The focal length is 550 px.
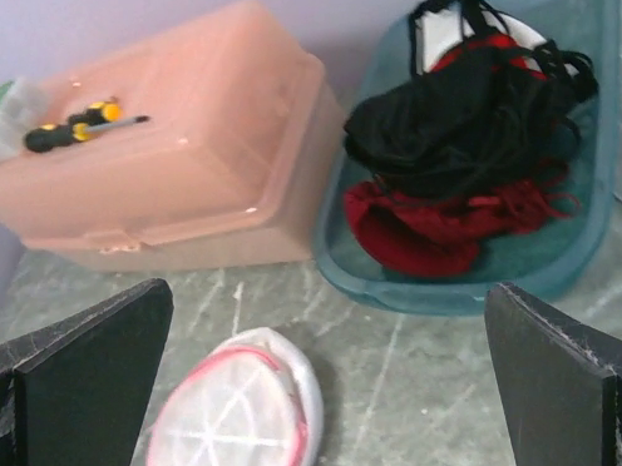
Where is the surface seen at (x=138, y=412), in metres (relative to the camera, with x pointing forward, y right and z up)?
(0.132, -0.040, -0.042)

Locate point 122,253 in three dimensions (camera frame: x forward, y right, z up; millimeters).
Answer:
(679, -228, -25)

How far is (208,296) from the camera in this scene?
65.6 cm

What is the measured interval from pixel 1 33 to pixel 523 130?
2.180 feet

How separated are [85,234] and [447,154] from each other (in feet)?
1.391

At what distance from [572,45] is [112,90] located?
0.460 m

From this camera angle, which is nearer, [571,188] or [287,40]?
[571,188]

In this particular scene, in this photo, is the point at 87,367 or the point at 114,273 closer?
the point at 87,367

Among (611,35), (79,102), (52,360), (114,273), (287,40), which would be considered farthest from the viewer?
(114,273)

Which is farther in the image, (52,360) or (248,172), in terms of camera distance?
(248,172)

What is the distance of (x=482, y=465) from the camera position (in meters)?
0.395

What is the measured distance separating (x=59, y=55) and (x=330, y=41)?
0.360m

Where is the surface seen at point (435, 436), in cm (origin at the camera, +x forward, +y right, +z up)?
(42.5, 9.9, -16.1)

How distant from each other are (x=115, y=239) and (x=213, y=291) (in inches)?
4.93

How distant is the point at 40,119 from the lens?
631mm

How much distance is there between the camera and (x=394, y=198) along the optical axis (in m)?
0.469

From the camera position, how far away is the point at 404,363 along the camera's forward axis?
473 millimetres

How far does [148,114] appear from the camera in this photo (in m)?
0.496

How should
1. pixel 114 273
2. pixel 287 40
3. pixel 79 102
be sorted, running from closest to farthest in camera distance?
pixel 287 40 → pixel 79 102 → pixel 114 273

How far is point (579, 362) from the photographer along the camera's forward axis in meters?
0.086

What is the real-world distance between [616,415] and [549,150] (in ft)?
1.322

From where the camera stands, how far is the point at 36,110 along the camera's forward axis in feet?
2.064

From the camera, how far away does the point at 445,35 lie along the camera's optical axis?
552 mm
